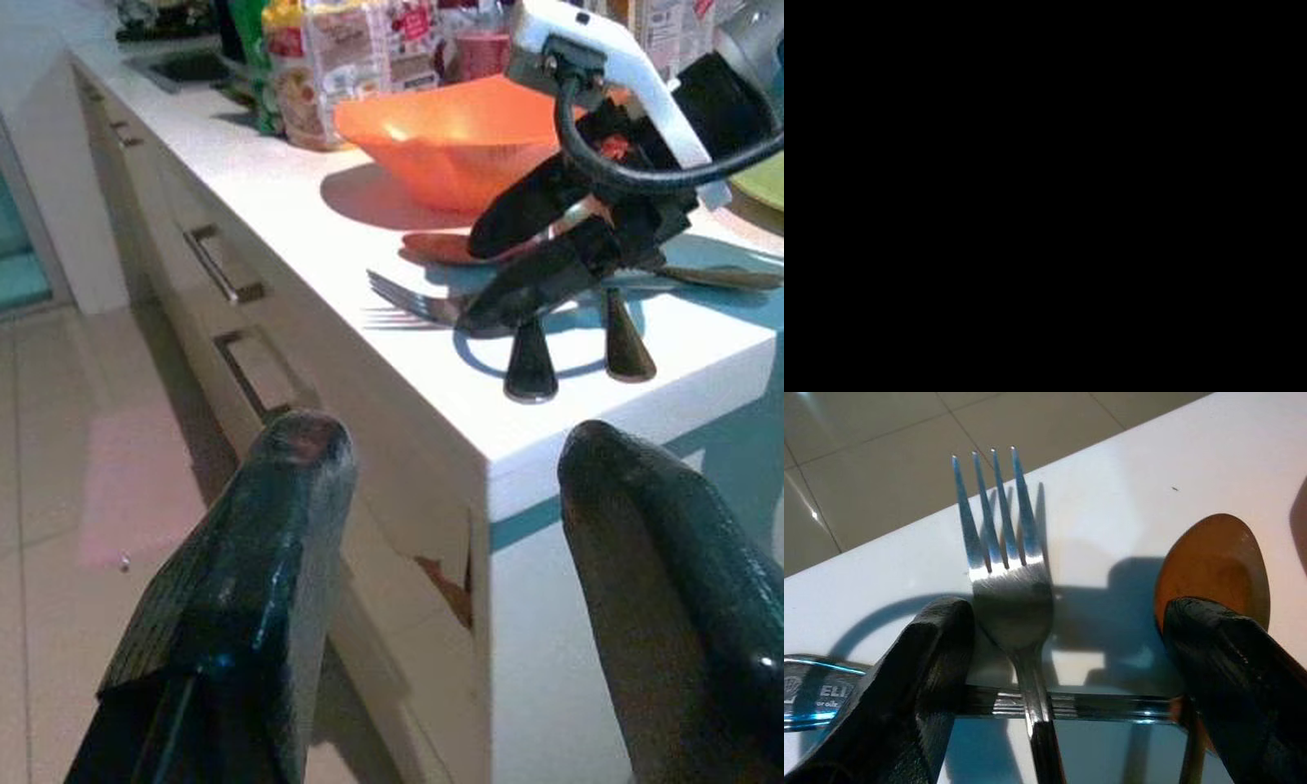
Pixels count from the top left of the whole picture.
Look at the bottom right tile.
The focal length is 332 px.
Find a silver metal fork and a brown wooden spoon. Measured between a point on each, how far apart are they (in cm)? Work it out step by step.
Silver metal fork: pixel (1002, 566), depth ≈ 11.3 cm
Brown wooden spoon: pixel (1215, 566), depth ≈ 11.7 cm
Gap in the image plane ≈ 7.5 cm
Depth gap = 11.7 - 11.3 = 0.4 cm
Straight-line distance = sqrt(gap in the image plane^2 + depth gap^2) = sqrt(7.5^2 + 0.4^2) = 7.5 cm
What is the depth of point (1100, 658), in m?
0.11
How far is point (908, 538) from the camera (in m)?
0.12
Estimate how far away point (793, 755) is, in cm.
8.9
